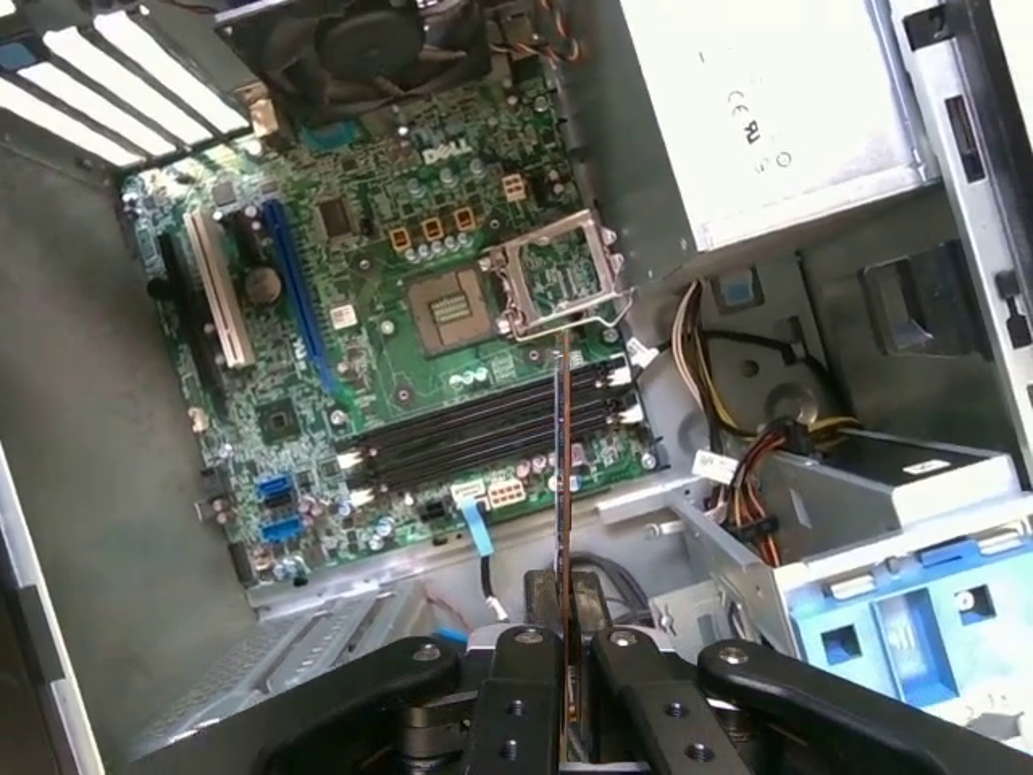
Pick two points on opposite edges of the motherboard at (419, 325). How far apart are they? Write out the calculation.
True size ≈ 24.3 cm
Edges: (182, 382), (612, 279)
Apparent size = √((612 - 182)² + (382 - 279)²) = 442 px
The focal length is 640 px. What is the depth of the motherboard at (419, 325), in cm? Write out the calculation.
Distance from the camera = focal length · true size / apparent size = 640 · 24.3 / 442 = 35.2 cm
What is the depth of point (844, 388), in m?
0.34
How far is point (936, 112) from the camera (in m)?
0.20
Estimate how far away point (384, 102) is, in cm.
29.9
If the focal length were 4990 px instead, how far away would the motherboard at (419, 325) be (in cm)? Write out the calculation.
Distance from the camera = focal length · true size / apparent size = 4990 · 24.3 / 442 = 274.3 cm
